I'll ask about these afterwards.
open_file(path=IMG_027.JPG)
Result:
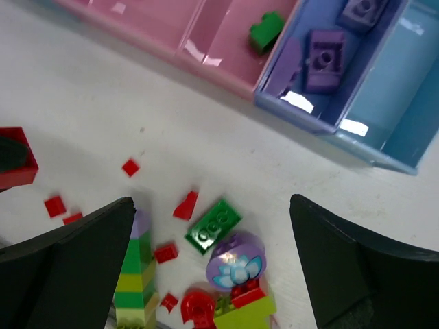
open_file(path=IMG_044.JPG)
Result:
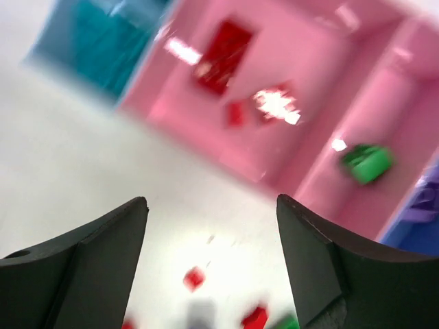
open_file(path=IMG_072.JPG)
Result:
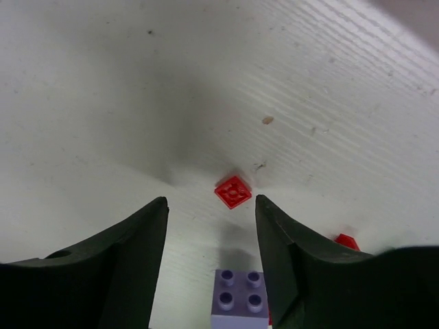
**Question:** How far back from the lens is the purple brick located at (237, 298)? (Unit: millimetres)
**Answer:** ~152 mm

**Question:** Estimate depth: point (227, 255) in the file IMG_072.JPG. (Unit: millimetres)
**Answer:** ~188 mm

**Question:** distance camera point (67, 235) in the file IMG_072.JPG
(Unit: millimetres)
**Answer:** ~189 mm

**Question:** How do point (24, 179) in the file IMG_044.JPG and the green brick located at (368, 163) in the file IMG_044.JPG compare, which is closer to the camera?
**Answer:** The green brick located at (368, 163) in the file IMG_044.JPG

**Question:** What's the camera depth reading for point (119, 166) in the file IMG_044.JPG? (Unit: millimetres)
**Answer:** ~275 mm

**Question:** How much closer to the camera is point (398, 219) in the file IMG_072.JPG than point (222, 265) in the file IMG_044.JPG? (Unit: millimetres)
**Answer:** 122 mm

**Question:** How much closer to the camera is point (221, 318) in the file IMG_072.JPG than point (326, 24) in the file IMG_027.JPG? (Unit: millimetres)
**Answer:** 133 mm

